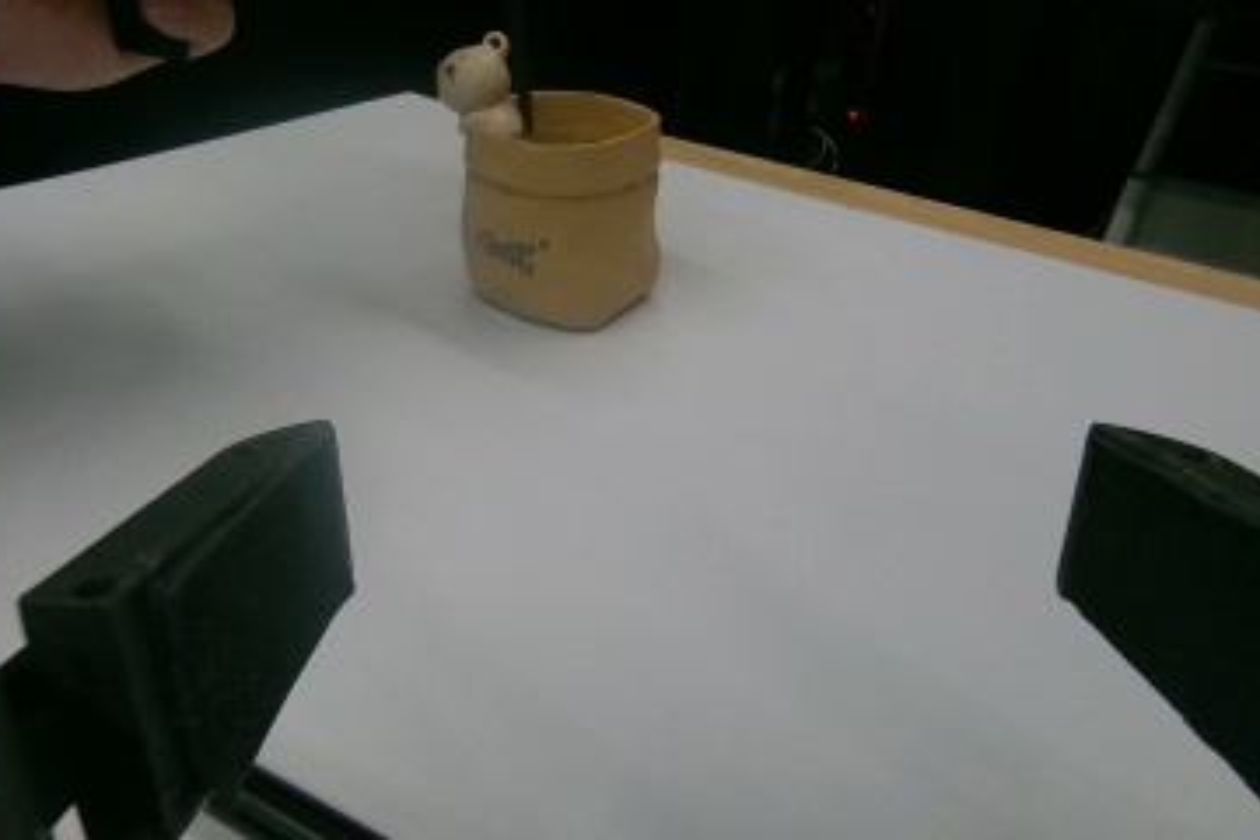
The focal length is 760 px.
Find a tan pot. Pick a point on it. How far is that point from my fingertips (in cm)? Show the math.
Where the fingertips would meet: at (696, 464), depth ≈ 11.2 cm
Tan pot: at (561, 183), depth ≈ 27.7 cm
Ahead = object depth - fingertip depth = 27.7 - 11.2 = 16.5 cm
Right of the fingertips ≈ -3.6 cm
Down from the fingertips ≈ -9.2 cm
Distance = sqrt(ahead^2 + right^2 + down^2) = sqrt(16.5^2 + (-3.6)^2 + (-9.2)^2) = 19.2 cm
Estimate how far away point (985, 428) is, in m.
0.265
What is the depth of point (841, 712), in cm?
17.7
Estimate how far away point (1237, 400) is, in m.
0.280
